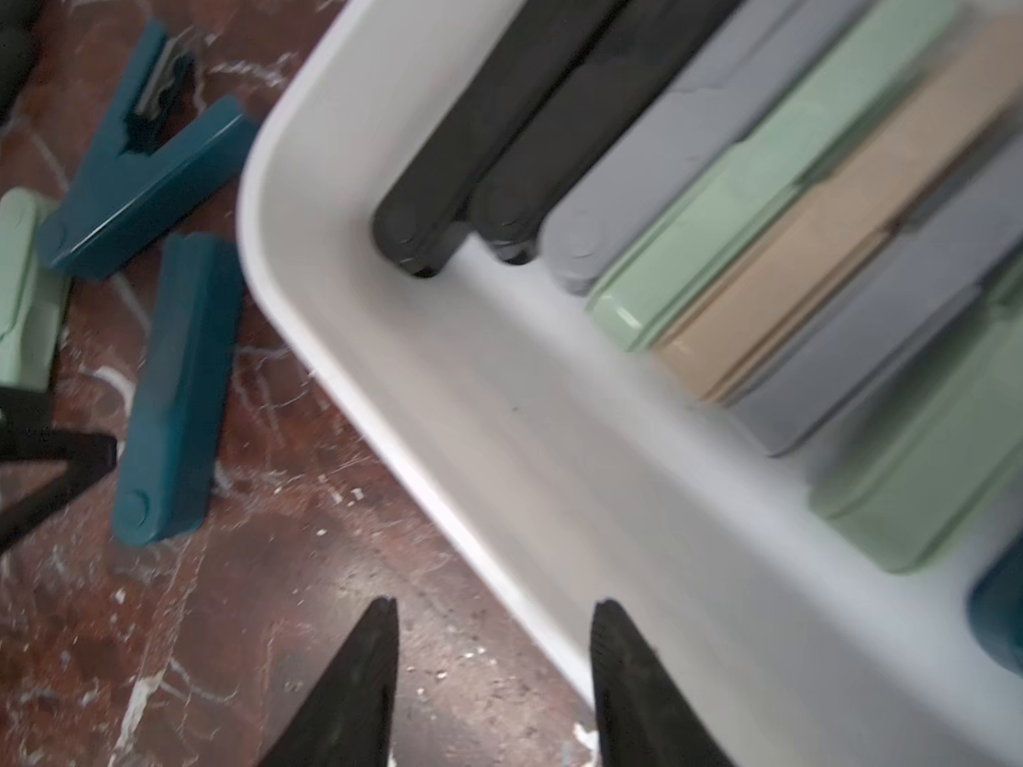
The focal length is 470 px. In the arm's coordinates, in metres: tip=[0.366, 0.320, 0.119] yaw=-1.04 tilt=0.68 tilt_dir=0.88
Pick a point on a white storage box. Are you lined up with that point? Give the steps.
White storage box: at (595, 490)
Where the gripper would land, going straight down: (525, 572)
Offset right in the image ≈ 0.015 m
Offset up in the image ≈ 0.014 m
Image right, in the arm's axes = (cos(yaw), sin(yaw)) = (cos(-1.04), sin(-1.04)) = (0.506, -0.862)
Image up, in the arm's axes = (-sin(yaw), cos(yaw)) = (0.862, 0.506)
Move = offset right × image right + offset up × image up = 0.015 × (0.506, -0.862) + 0.014 × (0.862, 0.506) = (0.020, -0.006) m
Goal = tip + move = (0.366, 0.320) + (0.020, -0.006) = (0.386, 0.314) m
Length of the move = √(0.020² + (-0.006)²) = 0.021 m
Lined up (within 0.02 m)? 0.021 ≥ 0.02, so no
